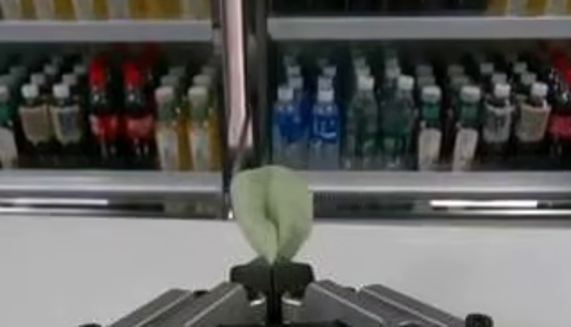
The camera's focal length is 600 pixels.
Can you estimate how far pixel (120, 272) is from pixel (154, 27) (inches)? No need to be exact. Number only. 34
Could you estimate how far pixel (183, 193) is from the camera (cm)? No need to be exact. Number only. 124
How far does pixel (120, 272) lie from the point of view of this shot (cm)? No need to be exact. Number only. 37
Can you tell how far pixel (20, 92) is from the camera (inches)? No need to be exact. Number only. 50
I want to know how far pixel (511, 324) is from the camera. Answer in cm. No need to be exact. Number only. 32
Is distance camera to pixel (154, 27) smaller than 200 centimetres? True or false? True.
